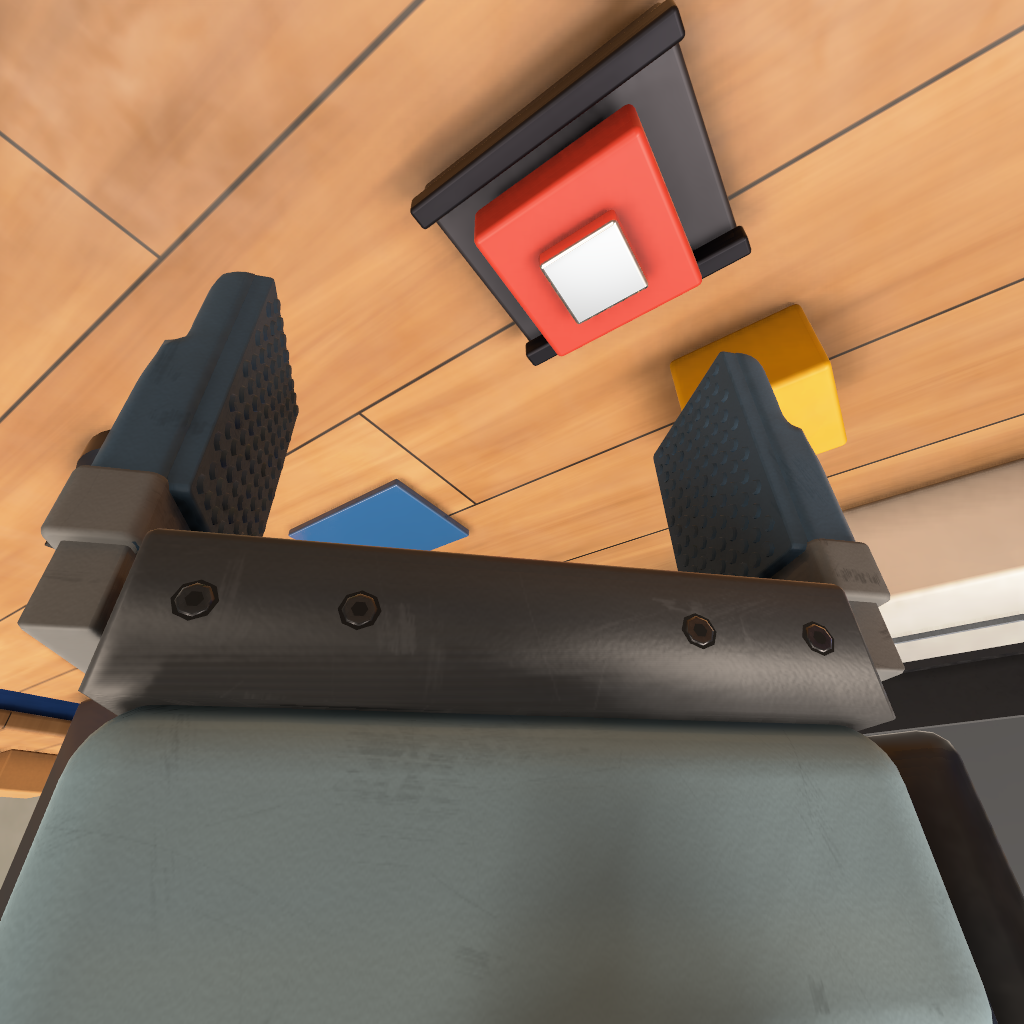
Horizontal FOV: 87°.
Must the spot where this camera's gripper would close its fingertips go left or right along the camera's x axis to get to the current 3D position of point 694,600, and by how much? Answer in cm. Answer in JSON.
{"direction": "right", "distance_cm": 2.8}

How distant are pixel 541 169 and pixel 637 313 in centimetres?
7.5

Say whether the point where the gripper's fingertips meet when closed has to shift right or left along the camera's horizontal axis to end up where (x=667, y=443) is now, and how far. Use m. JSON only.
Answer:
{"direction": "right", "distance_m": 0.044}

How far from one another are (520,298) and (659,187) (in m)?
0.072

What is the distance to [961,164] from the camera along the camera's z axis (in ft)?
0.832

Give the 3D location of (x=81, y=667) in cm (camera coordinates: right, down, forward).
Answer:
(-5.8, 2.1, 7.2)

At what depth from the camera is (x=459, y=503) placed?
0.478 m

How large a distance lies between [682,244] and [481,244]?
0.086 m

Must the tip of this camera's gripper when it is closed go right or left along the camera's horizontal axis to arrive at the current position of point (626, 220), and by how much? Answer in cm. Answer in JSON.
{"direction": "right", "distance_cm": 5.0}

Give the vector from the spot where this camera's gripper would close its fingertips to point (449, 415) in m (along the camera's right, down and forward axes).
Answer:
(-0.042, -0.039, 0.259)

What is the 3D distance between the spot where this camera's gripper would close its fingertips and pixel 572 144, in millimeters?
147

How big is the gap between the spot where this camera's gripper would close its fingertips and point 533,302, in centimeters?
13.9

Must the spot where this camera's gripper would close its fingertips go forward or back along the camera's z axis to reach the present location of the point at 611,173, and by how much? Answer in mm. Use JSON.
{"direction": "forward", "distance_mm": 76}

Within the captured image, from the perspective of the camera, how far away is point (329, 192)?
259mm

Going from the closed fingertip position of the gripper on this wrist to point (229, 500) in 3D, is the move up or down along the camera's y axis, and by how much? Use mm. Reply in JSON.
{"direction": "down", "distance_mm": 29}

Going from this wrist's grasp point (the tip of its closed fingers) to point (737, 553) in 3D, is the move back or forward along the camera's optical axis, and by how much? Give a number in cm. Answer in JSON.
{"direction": "back", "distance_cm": 2.1}

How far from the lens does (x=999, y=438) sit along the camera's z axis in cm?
41.8

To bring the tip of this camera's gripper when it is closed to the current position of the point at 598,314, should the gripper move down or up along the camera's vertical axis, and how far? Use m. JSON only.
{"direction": "up", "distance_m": 0.063}

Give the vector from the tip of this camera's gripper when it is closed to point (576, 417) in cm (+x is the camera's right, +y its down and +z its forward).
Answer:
(5.0, -3.8, 26.3)

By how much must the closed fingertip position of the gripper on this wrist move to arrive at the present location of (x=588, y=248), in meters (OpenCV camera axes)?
(0.034, -0.076, 0.090)
